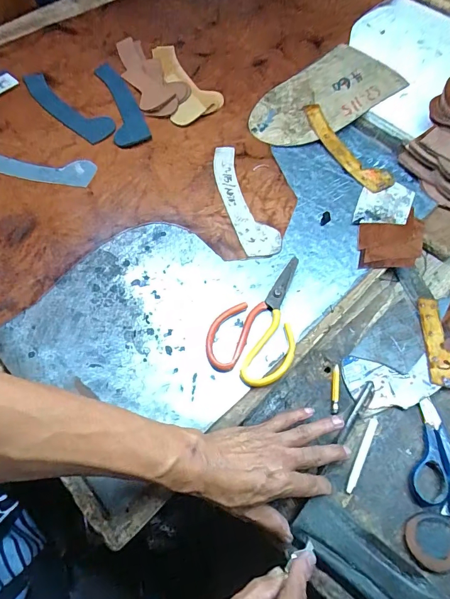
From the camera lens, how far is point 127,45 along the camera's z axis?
2.295 ft

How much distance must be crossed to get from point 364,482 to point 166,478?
0.753 ft

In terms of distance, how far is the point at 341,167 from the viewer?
22.98 inches

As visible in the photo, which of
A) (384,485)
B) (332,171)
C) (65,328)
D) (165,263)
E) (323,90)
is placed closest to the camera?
(384,485)

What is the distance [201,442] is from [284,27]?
0.753 m

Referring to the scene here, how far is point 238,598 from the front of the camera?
32.6 centimetres

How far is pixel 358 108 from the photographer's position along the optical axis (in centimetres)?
62.2

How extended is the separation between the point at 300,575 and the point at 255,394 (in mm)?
170

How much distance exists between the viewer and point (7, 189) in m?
0.548

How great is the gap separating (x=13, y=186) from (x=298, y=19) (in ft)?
2.008

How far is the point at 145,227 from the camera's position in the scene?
0.523 m

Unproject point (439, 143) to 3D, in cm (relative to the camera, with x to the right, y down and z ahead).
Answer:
(30.8, -22.4, 53.3)

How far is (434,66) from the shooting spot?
0.673 meters

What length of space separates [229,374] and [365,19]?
0.746 metres

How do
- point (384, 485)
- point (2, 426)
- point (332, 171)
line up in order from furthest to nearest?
point (332, 171) > point (384, 485) > point (2, 426)

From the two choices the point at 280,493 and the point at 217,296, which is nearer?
the point at 280,493

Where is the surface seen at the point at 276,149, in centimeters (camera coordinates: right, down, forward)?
(8.3, -24.2, 59.7)

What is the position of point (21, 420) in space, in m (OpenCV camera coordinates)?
(-0.132, 0.079, 0.241)

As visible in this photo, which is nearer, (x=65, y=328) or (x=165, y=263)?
(x=65, y=328)

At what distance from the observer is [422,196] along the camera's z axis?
1.843 feet

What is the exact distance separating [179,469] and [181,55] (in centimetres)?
71.5

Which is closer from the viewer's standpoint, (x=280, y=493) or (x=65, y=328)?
(x=280, y=493)

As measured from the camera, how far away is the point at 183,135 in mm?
595
